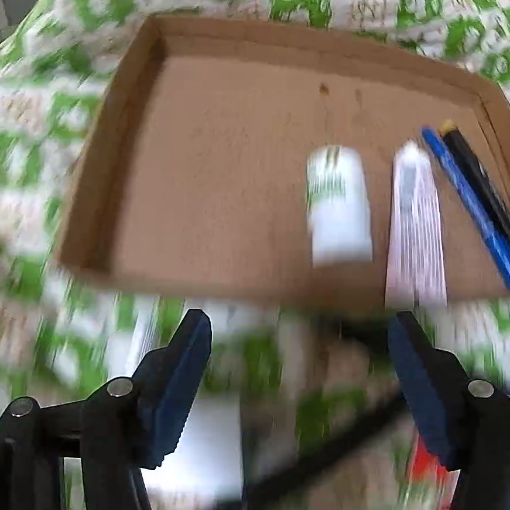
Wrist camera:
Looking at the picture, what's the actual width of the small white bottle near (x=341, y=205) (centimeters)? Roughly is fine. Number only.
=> 3
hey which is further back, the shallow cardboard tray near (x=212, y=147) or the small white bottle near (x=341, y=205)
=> shallow cardboard tray
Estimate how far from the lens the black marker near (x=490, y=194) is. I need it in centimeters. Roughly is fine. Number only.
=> 24
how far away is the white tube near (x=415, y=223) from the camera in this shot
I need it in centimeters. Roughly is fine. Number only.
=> 21
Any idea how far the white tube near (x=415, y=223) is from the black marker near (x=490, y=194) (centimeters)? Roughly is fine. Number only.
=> 8
